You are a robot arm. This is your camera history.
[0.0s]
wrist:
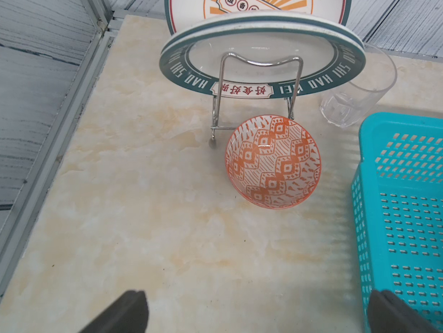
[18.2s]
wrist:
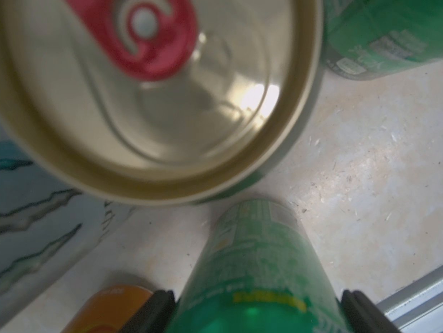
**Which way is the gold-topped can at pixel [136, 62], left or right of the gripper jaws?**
left

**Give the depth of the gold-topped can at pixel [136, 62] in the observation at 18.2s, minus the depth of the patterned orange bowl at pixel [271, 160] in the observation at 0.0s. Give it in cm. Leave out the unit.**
-29.6

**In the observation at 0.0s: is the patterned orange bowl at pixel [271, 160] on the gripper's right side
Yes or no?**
Yes

